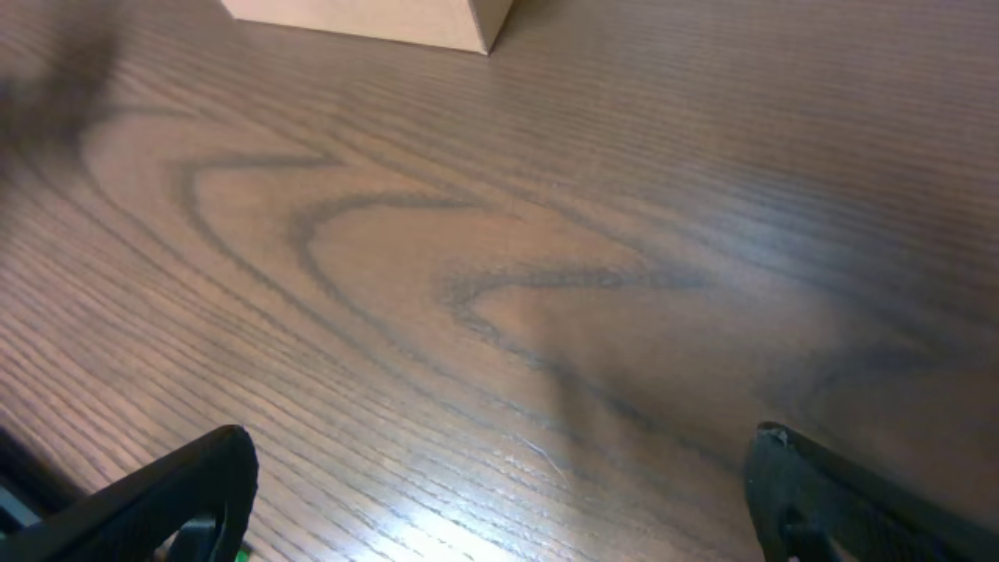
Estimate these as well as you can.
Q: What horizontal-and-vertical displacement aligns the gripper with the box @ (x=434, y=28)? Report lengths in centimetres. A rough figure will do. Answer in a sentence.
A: To face the box head-on, the hand should translate 3 cm left and 8 cm up.
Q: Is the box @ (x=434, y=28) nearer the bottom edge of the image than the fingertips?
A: No.
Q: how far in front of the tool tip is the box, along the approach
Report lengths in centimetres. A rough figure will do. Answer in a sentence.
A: Only counting the approach direction, the box is forward of the fingertip plane by 23 cm.
